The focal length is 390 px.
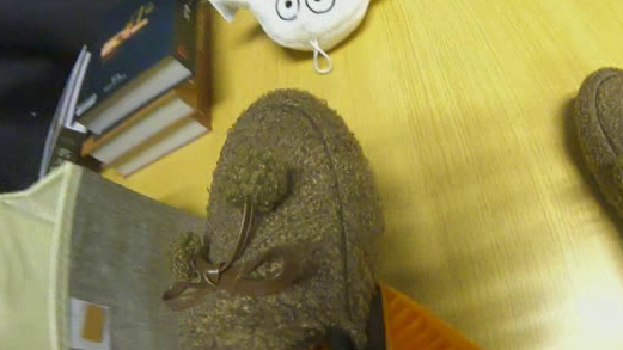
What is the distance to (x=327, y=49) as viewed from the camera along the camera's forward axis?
40.6 centimetres

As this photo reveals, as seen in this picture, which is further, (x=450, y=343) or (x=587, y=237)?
(x=587, y=237)

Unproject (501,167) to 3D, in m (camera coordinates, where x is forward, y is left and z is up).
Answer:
(0.276, -0.145, 0.004)

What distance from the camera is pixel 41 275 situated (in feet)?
1.159

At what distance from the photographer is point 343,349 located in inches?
4.10

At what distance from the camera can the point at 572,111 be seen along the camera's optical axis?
0.851ft

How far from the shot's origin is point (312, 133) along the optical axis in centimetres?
15.7

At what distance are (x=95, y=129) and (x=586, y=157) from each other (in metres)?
0.479

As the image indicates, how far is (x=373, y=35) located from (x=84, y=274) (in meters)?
0.376

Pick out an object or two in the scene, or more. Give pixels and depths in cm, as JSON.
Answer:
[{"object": "grey fabric box", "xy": [62, 308], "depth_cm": 19.3}]

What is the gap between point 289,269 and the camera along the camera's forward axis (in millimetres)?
126

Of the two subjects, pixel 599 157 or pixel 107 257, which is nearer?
pixel 599 157

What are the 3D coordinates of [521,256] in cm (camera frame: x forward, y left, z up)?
(24.4, -14.5, -7.0)

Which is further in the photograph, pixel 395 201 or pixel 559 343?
pixel 395 201

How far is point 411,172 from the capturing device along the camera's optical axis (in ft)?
1.029

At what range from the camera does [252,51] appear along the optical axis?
1.590 feet

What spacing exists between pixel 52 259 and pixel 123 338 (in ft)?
0.252

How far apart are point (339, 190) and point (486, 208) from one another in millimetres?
175
